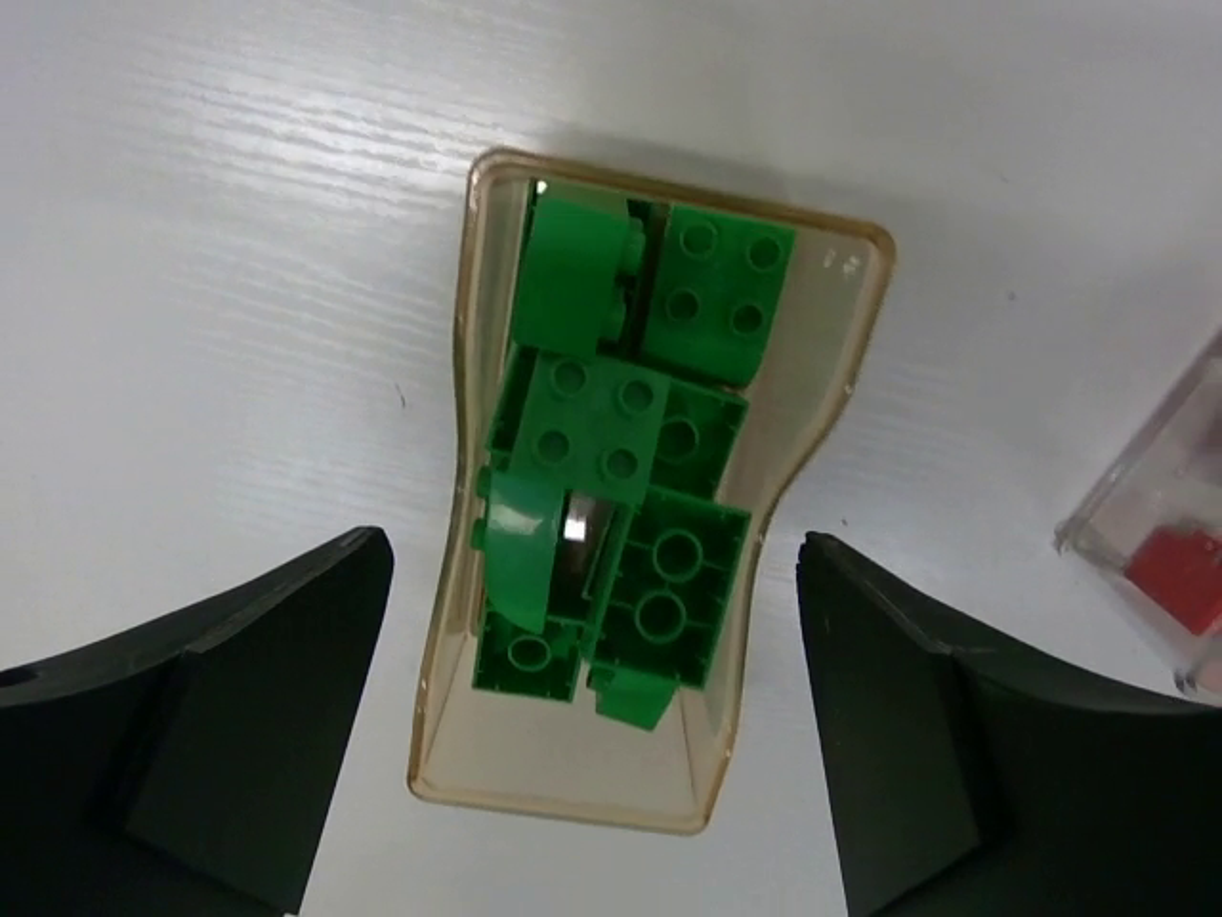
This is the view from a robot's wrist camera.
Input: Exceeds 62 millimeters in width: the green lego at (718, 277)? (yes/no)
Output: No.
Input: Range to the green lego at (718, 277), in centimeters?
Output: Approximately 18.1 centimeters.
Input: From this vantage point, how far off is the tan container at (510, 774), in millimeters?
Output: Approximately 203 millimeters.
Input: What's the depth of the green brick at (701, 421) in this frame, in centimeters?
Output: Approximately 19.5 centimeters.
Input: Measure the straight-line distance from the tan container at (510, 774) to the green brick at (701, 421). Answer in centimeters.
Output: Approximately 10.9 centimeters.
